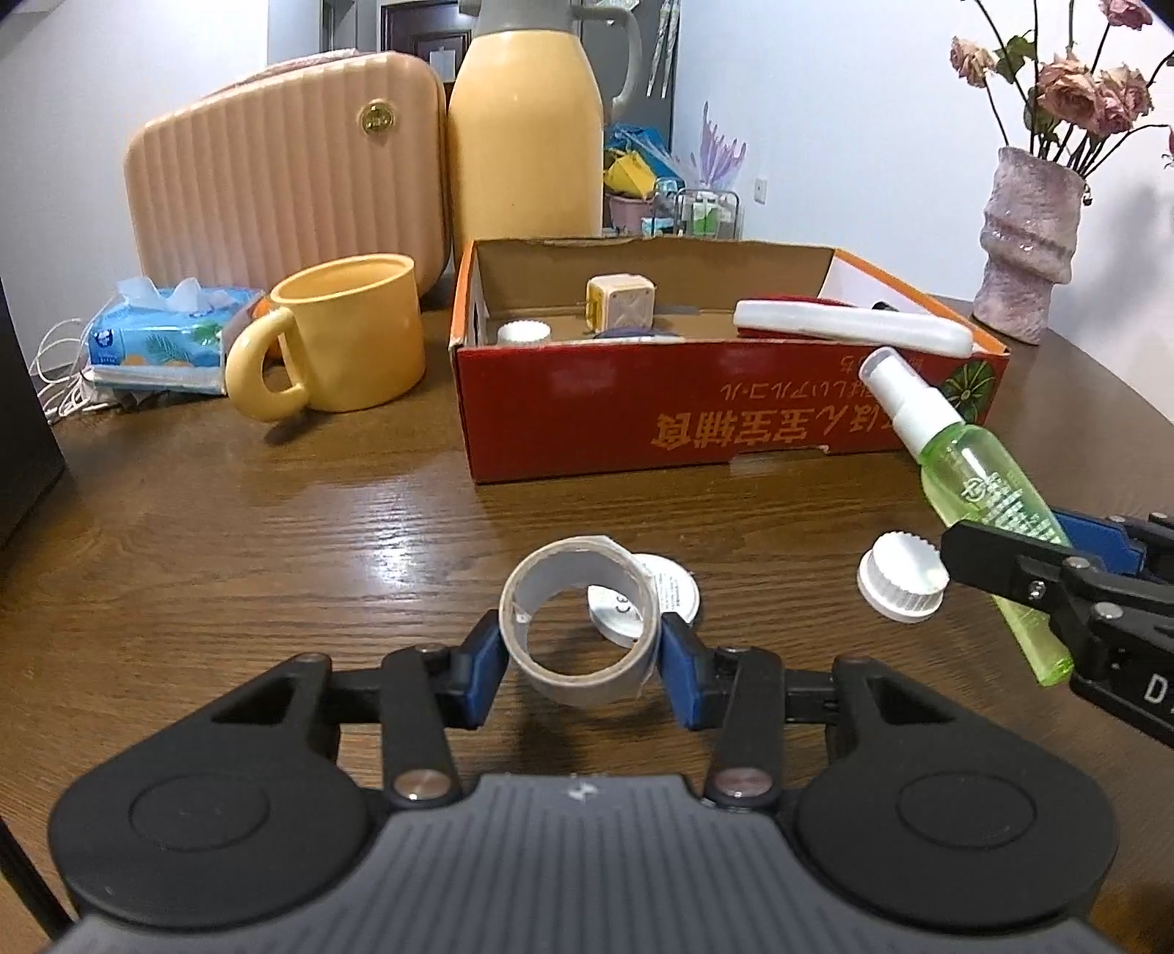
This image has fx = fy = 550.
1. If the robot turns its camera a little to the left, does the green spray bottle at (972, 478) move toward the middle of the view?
no
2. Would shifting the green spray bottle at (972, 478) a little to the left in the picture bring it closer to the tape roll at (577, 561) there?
yes
